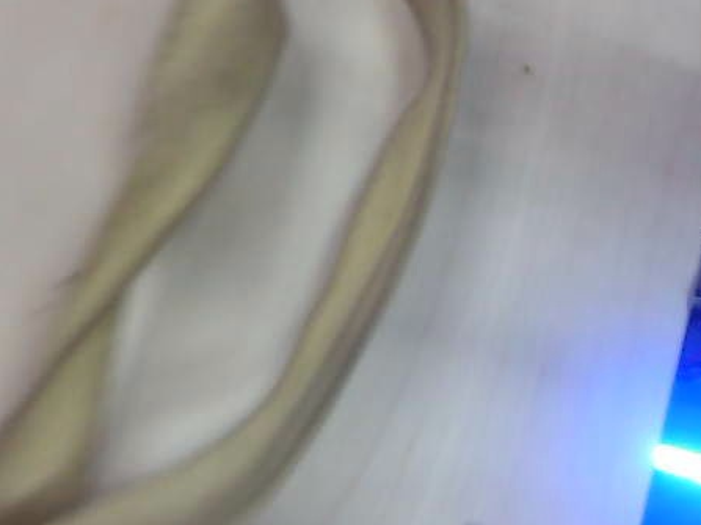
Distance from the pale worktop near (577, 281) to the spot at pixel (613, 453)? Report lengths in centimeters.
Answer: They're about 4.9 cm apart.
Distance from the spot at pixel (557, 0) to the spot at pixel (251, 159)? Report lengths in centimeters.
Answer: They're about 9.9 cm apart.
Distance from the spot at pixel (348, 213) to the spot at pixel (314, 245)? Report lengths in centimeters.
Answer: They're about 1.2 cm apart.
Distance from the spot at pixel (256, 0) to the spot at pixel (305, 173)? Report lengths in centimeters.
Answer: They're about 4.5 cm apart.
How far from the camera would you say the pale worktop near (577, 281) is? Report lengths in centimeters.
Answer: Roughly 19.8 cm.
depth from camera for the spot at pixel (256, 0)
Report lengths in centimeters.
Answer: 18.2 cm from the camera.
Estimate the camera's range to the spot at pixel (348, 213). Report lengths in centimeters.
Answer: Estimated at 18.6 cm.
